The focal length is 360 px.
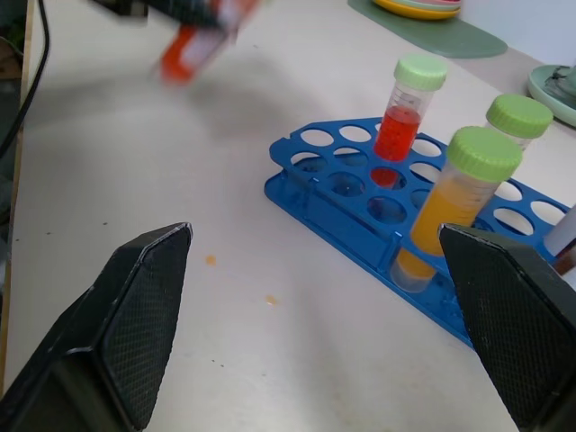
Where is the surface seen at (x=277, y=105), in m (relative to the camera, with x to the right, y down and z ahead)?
(-0.006, -0.126, 0.409)

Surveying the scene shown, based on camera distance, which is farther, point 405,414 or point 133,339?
point 405,414

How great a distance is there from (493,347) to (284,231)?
0.22m

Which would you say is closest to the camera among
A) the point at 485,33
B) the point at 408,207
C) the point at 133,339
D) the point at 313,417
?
the point at 133,339

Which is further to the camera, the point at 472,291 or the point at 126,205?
the point at 126,205

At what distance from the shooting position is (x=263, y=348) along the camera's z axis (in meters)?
0.22

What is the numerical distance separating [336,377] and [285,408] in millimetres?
35

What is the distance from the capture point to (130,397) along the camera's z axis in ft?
0.20

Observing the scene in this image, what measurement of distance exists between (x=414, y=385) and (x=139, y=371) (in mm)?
192

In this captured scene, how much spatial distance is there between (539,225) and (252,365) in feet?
0.74

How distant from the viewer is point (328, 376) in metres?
0.21

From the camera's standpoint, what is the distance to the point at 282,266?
0.861 ft

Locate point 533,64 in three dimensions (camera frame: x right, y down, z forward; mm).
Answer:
(429, -259, 603)

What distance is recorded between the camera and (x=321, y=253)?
0.28m

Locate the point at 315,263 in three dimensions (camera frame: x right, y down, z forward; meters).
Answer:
(0.025, 0.036, 0.269)

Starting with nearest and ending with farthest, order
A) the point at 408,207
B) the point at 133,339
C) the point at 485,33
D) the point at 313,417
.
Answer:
the point at 133,339 < the point at 313,417 < the point at 408,207 < the point at 485,33

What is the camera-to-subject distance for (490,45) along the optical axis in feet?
2.13

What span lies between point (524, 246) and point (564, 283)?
1.2 cm

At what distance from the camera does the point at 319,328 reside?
0.761 feet

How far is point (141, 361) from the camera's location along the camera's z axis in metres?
0.07

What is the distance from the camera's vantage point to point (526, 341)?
0.07m

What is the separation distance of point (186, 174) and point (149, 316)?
0.26 meters
